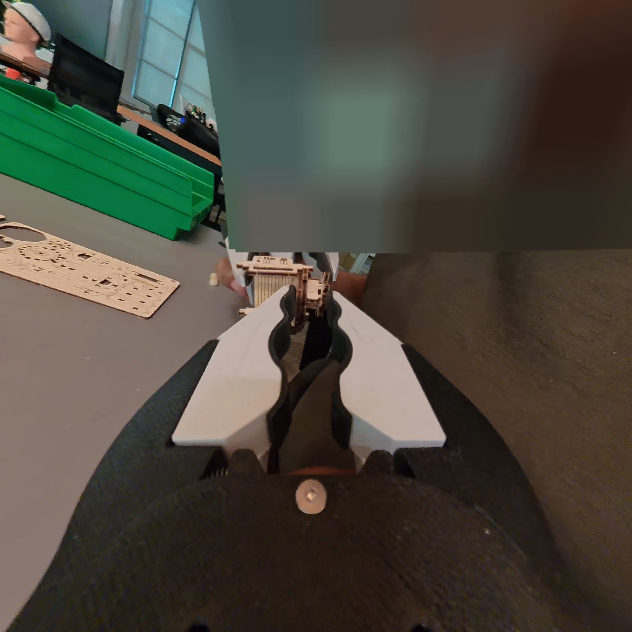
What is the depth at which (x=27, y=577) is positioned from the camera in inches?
4.02

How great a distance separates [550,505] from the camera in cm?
9.8

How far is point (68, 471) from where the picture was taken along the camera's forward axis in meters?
0.133

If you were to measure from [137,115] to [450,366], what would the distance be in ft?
5.754

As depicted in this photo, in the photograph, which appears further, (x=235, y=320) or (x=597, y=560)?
(x=235, y=320)

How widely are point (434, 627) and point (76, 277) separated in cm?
33.5

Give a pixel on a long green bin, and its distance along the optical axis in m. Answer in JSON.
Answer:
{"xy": [102, 164], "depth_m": 0.361}

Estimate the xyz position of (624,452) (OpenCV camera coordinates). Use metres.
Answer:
(0.107, 0.047, 0.092)

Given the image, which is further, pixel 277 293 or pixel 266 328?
pixel 277 293

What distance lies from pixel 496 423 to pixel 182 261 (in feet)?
1.319

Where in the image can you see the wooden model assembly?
(283, 282)

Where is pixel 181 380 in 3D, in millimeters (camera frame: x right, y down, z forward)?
(-40, 19, 80)

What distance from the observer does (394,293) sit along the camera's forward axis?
0.217 m

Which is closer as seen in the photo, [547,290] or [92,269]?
[547,290]

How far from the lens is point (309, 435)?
7.52 inches

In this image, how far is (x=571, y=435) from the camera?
0.102m

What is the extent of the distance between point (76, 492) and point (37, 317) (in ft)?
0.470

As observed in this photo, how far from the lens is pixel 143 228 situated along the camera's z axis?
0.416 m

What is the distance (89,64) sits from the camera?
84.52 inches

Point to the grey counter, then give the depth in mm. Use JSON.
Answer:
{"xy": [85, 342], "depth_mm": 200}
